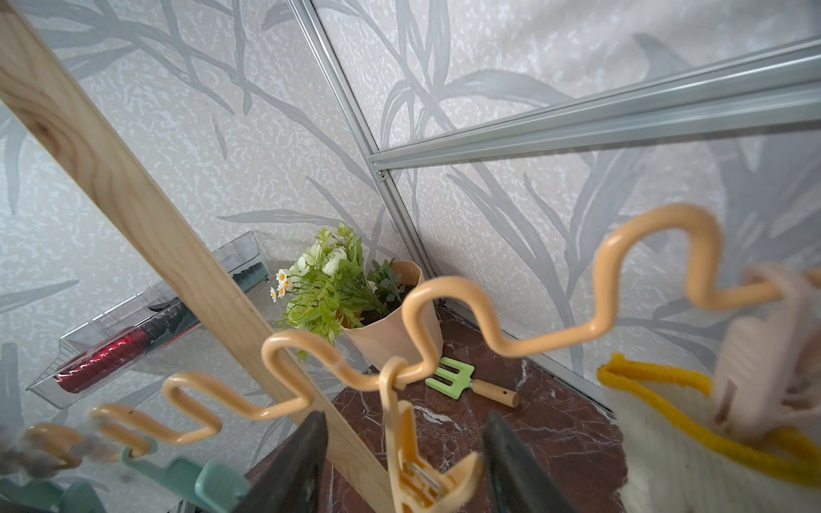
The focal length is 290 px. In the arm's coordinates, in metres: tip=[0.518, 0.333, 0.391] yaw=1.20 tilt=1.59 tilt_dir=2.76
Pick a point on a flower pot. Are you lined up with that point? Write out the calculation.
Flower pot: at (383, 340)
Where the gripper would land if lowered straight down: (402, 422)
Gap right in the picture ≈ -0.143 m
Gap up in the picture ≈ 0.350 m
Picture right, in the arm's axes = (cos(yaw), sin(yaw)) = (cos(1.20), sin(1.20)) = (0.362, 0.932)
Picture up, in the arm's axes = (-sin(yaw), cos(yaw)) = (-0.932, 0.362)
Move = gap right × picture right + gap up × picture up = -0.143 × (0.362, 0.932) + 0.350 × (-0.932, 0.362) = (-0.378, -0.007) m
New position = tip + move = (0.518, 0.333) + (-0.378, -0.007) = (0.140, 0.326) m
Length of the move = √((-0.378)² + (-0.007)²) = 0.378 m
Lined up (within 0.02 m)? 0.378 ≥ 0.02, so no
